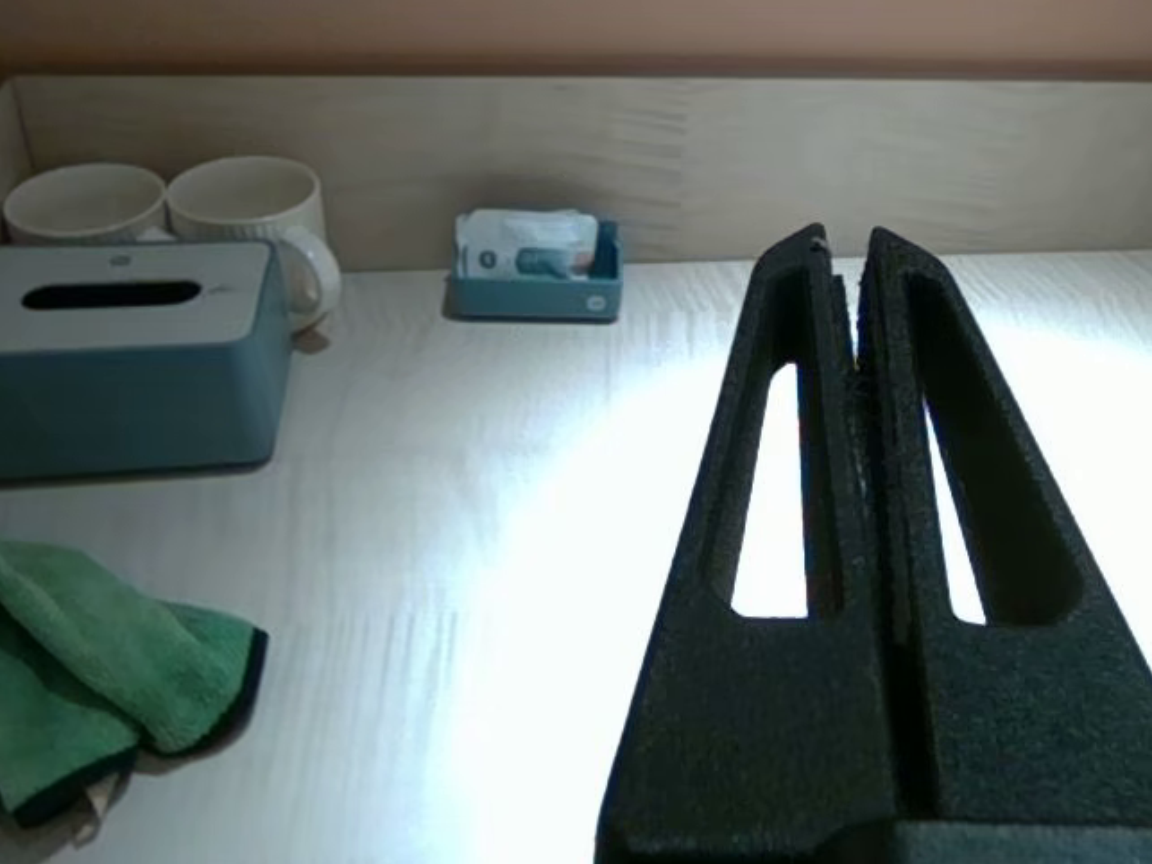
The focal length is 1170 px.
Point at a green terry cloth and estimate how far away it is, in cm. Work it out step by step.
Position in the image: (42, 676)
Edge pixels: (26, 824), (88, 555)
Span in pixels = sqrt((88 - 26)**2 + (824 - 555)**2) = 276 px
Real span ~ 11.1 cm
Depth = focal length * real span / span in pixels = 1170 * 11.1 / 276 = 47.1 cm
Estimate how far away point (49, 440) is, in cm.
61.2
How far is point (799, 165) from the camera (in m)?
0.864
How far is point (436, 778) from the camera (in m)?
0.510
